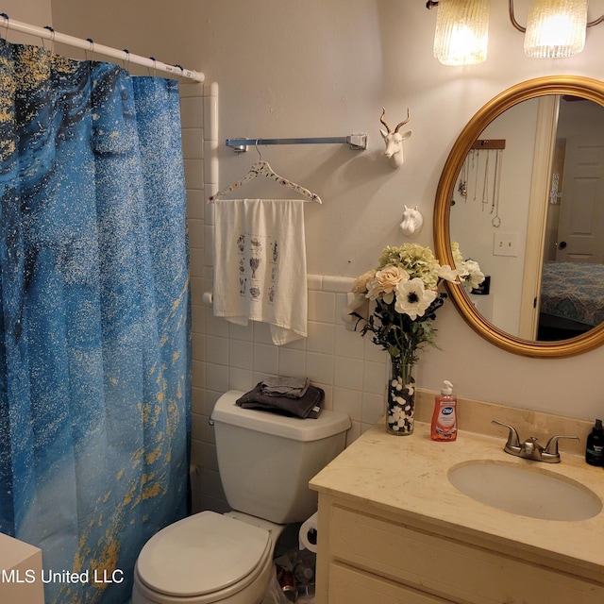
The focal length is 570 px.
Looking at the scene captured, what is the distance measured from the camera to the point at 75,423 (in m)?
1.64

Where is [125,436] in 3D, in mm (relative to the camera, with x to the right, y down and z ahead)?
(-560, 425, 1810)

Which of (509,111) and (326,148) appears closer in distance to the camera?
(509,111)

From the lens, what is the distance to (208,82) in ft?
6.66

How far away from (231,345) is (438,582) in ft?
3.65

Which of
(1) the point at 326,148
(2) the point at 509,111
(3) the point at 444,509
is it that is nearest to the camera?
(3) the point at 444,509

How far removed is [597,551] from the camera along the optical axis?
3.76ft

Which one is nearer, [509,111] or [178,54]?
[509,111]

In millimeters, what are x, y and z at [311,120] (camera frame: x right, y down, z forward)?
(32, -591, 1861)

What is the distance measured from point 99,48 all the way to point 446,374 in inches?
55.0

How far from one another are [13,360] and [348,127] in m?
1.18

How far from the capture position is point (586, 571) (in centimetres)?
115

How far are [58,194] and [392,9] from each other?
1094 millimetres

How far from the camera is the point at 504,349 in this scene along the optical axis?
1645mm

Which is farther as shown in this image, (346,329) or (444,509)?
(346,329)

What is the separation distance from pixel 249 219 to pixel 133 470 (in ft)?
2.98

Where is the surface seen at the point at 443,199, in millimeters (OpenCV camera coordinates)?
(412, -299, 1670)

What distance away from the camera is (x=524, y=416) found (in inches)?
64.2

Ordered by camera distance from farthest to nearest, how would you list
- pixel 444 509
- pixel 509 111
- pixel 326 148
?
pixel 326 148 → pixel 509 111 → pixel 444 509

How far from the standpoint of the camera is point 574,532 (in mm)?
1212

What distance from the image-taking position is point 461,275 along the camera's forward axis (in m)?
1.68

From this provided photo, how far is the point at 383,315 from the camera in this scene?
1.66 meters

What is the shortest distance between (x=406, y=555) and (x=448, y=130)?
1144mm
